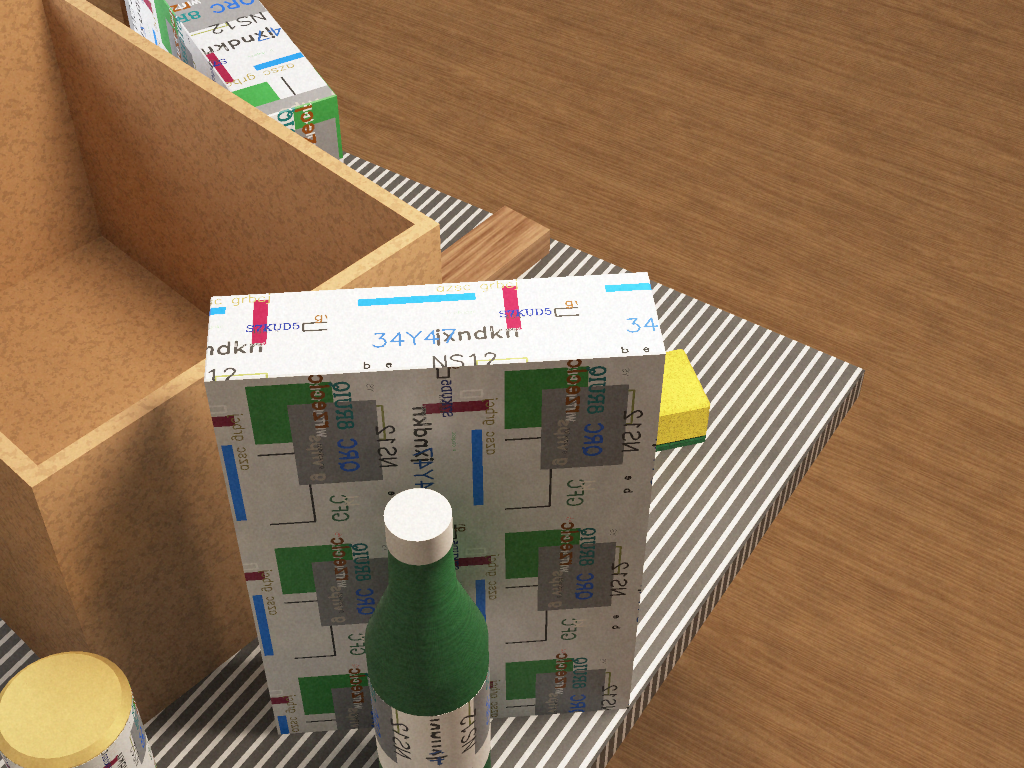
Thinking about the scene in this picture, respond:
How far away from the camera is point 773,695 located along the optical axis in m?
1.86

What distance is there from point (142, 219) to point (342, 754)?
1.434 ft

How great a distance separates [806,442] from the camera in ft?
3.27

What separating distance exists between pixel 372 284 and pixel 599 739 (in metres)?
0.28

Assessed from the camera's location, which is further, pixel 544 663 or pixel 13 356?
pixel 13 356

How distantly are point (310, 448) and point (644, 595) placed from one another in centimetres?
30.8

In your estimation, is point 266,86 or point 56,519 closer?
point 56,519

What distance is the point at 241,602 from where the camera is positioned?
855 mm

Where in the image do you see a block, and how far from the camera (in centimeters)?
[496,249], 109.5 centimeters

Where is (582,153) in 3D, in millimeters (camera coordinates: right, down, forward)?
(125, -409, 2640)

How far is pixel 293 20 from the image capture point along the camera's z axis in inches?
115.83

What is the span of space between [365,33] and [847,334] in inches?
46.15

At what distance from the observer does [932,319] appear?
234.0 centimetres

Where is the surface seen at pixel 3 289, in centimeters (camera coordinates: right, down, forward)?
(-37.4, -6.9, 109.5)

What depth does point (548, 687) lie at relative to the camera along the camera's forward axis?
82.8cm

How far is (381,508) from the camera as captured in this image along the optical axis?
70.6cm

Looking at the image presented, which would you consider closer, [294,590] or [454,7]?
[294,590]

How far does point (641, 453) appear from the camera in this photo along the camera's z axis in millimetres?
694
